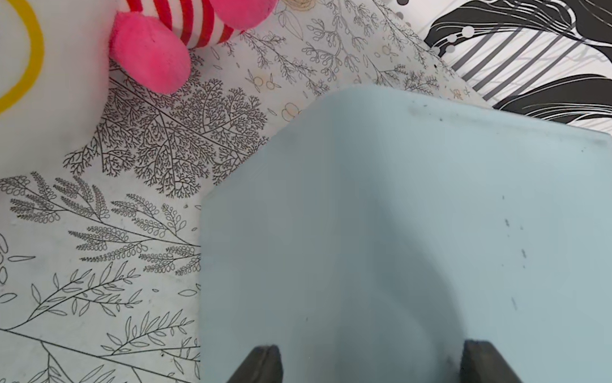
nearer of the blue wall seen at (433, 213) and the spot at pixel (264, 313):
the blue wall seen at (433, 213)
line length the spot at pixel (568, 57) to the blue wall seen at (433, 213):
34.3 cm
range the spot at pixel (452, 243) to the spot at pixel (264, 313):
7.3 cm
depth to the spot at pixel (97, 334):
21.3 cm
